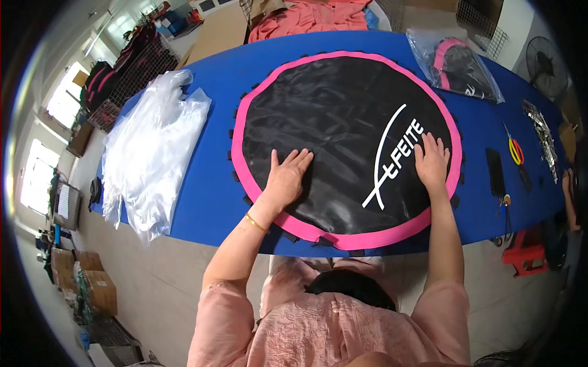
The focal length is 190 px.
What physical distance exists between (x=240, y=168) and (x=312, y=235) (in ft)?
0.891

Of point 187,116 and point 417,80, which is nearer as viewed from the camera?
point 417,80

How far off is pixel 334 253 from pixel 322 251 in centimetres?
2.8

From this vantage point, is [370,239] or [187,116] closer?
[370,239]

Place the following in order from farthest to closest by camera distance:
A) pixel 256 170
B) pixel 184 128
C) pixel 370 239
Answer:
pixel 184 128 → pixel 256 170 → pixel 370 239

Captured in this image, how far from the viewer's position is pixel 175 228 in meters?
0.507

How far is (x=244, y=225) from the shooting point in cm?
36.7

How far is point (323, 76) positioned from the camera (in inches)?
24.16

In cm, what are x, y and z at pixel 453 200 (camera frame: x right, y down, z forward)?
(39.8, 4.9, 37.4)

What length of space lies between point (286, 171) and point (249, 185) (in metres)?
0.127

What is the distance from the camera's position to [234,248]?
0.344 meters

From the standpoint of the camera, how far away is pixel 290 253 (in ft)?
1.428

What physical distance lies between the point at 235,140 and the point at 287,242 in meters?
0.351

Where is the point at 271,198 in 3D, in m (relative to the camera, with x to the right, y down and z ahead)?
(-0.061, 0.035, 0.389)

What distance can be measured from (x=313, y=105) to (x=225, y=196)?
1.287 ft

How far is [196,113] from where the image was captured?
0.620 m

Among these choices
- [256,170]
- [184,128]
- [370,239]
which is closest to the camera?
[370,239]

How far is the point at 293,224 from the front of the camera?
1.427 ft

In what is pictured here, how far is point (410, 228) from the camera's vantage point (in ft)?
1.249

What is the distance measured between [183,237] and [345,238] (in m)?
0.491

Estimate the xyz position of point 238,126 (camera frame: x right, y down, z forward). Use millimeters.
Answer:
(-206, -186, 587)

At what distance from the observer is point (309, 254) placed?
1.377 ft

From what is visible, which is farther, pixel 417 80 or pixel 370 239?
pixel 417 80
